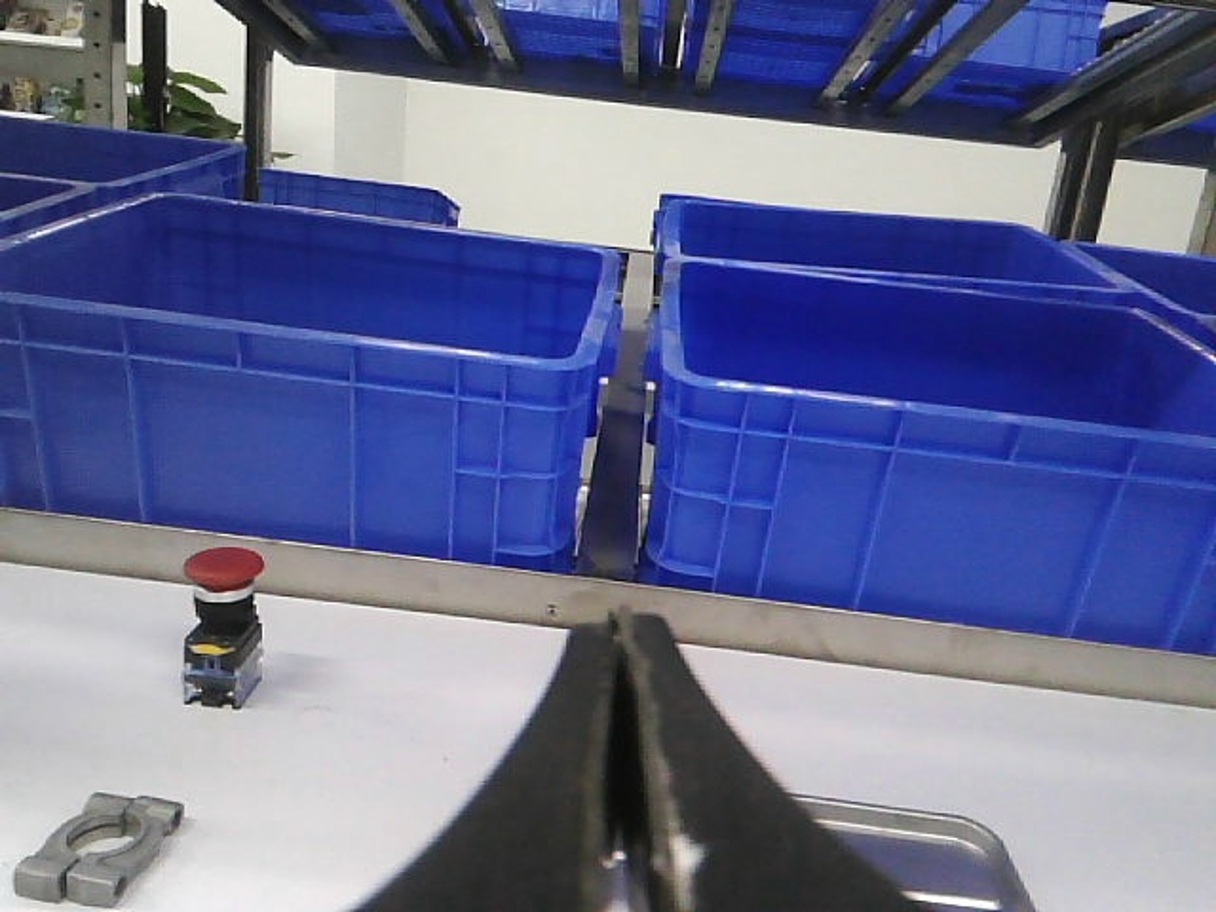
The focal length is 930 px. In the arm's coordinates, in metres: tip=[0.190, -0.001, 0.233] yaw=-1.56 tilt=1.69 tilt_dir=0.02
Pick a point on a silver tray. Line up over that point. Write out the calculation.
Silver tray: at (947, 863)
Going straight down, the gripper lands: below the image
Error right in the image ≈ 0.168 m
Error up in the image ≈ 0.266 m
Image right, in the arm's axes = (cos(yaw), sin(yaw)) = (cos(-1.56), sin(-1.56)) = (0.011, -1.000)
Image up, in the arm's axes = (-sin(yaw), cos(yaw)) = (1.000, 0.011)
Move = error right × image right + error up × image up = 0.168 × (0.011, -1.000) + 0.266 × (1.000, 0.011) = (0.268, -0.165) m
Target = tip + move = (0.190, -0.001) + (0.268, -0.165) = (0.458, -0.166) m
Length of the move = √(0.268² + (-0.165)²) = 0.315 m
Lined up before moving (within 0.02 m)? 0.315 ≥ 0.02, so no
